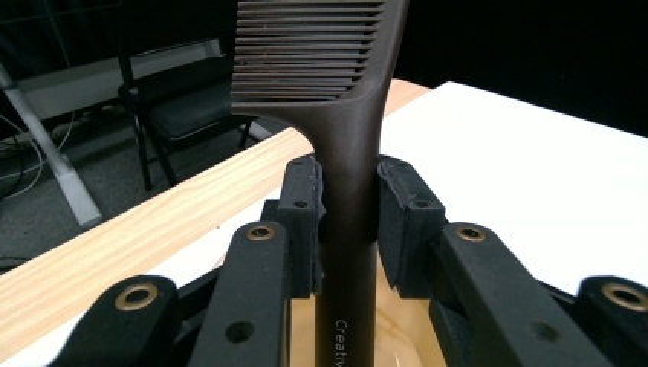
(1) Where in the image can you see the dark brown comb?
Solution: (347, 138)
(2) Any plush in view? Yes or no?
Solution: no
